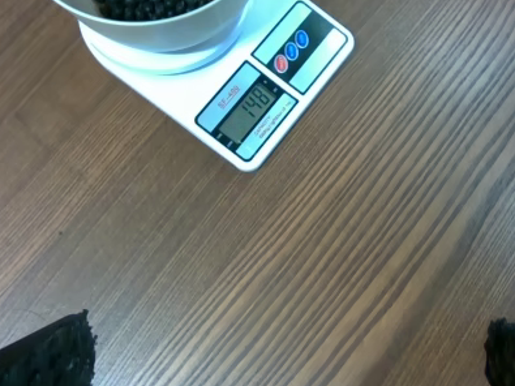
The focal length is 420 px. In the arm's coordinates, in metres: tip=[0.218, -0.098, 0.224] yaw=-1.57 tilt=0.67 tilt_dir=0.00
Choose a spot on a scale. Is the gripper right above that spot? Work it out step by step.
Scale: pixel (236, 86)
Spot straight below the gripper: (295, 300)
Error right in the picture ≈ -0.050 m
Error up in the picture ≈ 0.165 m
Picture right, in the arm's axes = (cos(yaw), sin(yaw)) = (cos(-1.57), sin(-1.57)) = (0.001, -1.000)
Picture up, in the arm's axes = (-sin(yaw), cos(yaw)) = (1.000, 0.001)
Move = error right × picture right + error up × picture up = -0.050 × (0.001, -1.000) + 0.165 × (1.000, 0.001) = (0.165, 0.050) m
New position = tip + move = (0.218, -0.098) + (0.165, 0.050) = (0.383, -0.048) m
Length of the move = √(0.165² + 0.050²) = 0.172 m
Lined up (within 0.02 m)? 0.172 ≥ 0.02, so no
